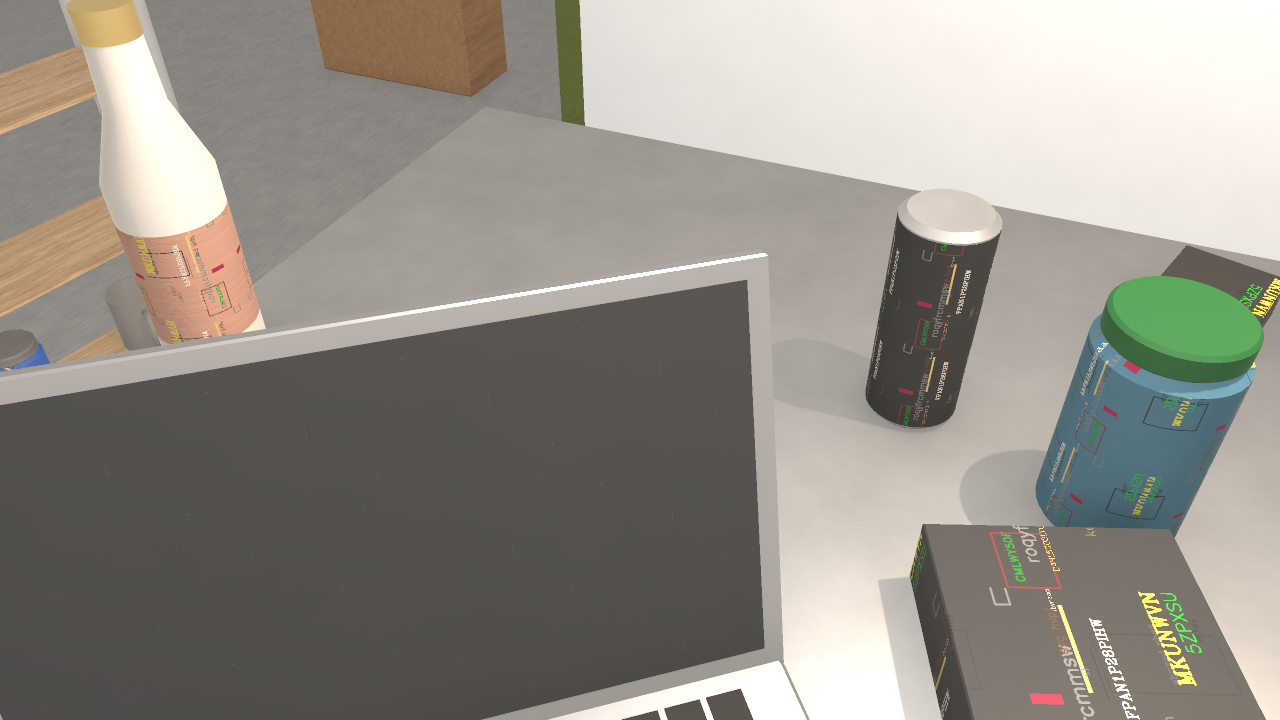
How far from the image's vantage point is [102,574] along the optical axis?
35.2cm

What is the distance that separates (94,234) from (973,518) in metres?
1.326

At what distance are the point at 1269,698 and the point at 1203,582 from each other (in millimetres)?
65

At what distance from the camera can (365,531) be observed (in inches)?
14.66

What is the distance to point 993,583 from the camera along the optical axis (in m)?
0.446

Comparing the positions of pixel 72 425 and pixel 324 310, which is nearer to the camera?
pixel 72 425

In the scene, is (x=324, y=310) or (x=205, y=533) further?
(x=324, y=310)

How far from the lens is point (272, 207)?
233.1cm

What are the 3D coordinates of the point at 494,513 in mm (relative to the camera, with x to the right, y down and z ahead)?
(-56, 59, 384)

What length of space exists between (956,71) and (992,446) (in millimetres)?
517

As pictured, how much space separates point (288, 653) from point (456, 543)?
76mm

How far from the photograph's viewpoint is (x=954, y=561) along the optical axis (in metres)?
0.456

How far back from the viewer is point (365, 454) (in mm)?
362

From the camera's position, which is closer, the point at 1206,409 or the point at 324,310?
the point at 1206,409

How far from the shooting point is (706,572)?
420mm

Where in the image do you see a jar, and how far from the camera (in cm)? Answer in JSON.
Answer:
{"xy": [1148, 405], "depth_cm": 44.5}

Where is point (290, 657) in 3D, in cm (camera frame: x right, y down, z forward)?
(-13.4, 11.4, 38.2)

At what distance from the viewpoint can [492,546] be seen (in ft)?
1.275

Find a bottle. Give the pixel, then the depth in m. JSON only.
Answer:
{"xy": [162, 187], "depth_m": 0.522}
